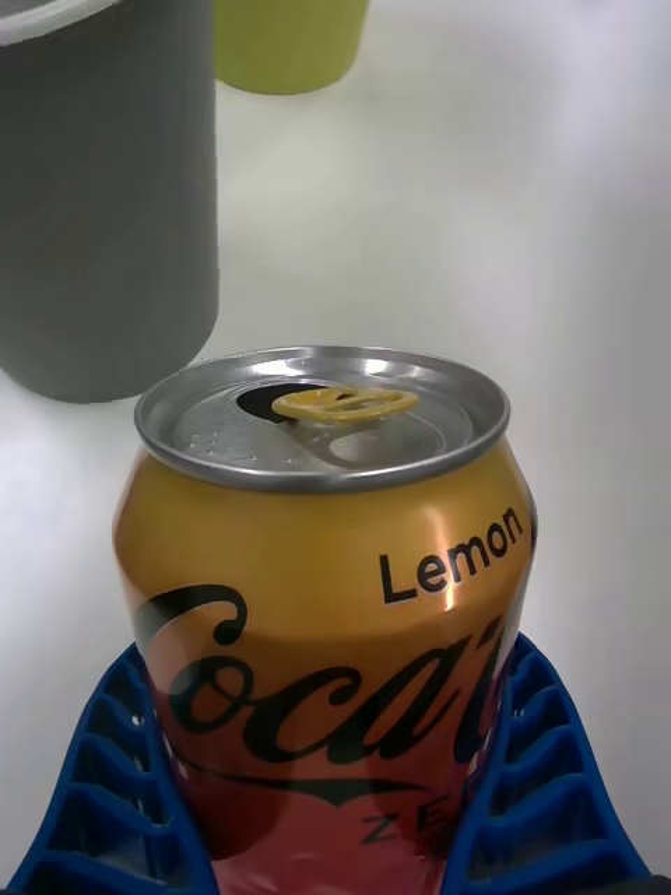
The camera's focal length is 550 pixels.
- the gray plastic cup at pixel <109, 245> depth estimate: 9 inches.
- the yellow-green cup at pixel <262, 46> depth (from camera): 17 inches.
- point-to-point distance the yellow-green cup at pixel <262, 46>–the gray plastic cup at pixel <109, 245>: 12 inches.
